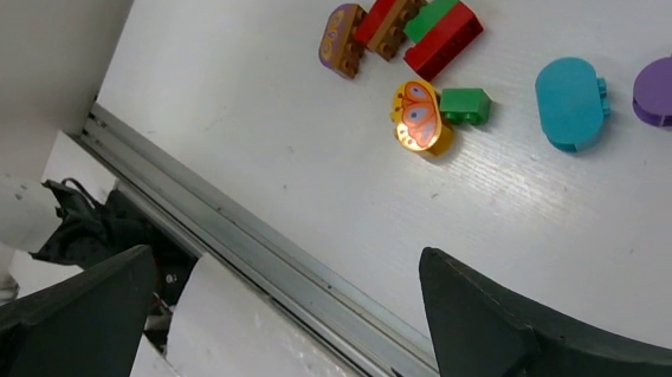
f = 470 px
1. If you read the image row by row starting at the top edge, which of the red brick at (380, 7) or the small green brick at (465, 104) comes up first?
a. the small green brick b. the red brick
b. the red brick
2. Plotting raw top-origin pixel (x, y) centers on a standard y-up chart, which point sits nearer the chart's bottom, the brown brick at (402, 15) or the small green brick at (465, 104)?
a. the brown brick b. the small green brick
a. the brown brick
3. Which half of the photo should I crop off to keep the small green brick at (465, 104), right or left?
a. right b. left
b. left
